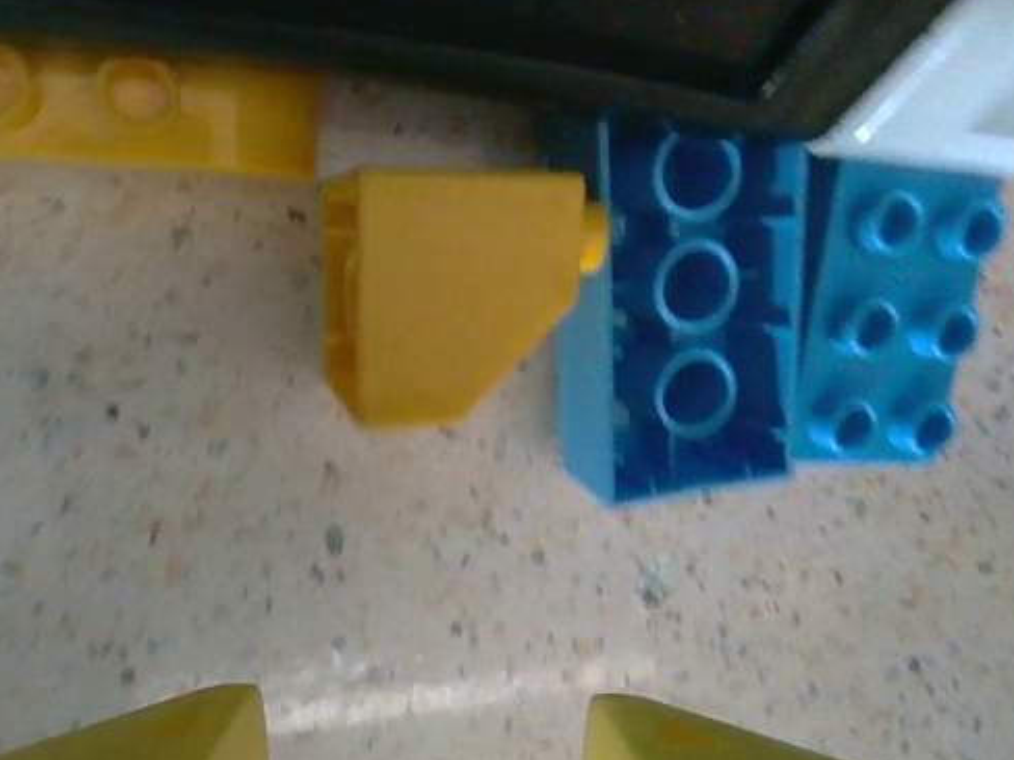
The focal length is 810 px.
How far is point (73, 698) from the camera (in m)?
0.134
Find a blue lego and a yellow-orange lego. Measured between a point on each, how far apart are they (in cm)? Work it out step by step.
Blue lego: at (900, 239), depth ≈ 12.2 cm
Yellow-orange lego: at (451, 266), depth ≈ 9.8 cm
Gap in the image plane ≈ 7.0 cm
Depth gap = 12.2 - 9.8 = 2.4 cm
Straight-line distance = √(gap in the image plane² + depth gap²) = √(7.0² + 2.4²) = 7.4 cm
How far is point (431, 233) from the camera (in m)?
0.096
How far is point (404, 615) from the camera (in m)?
0.145
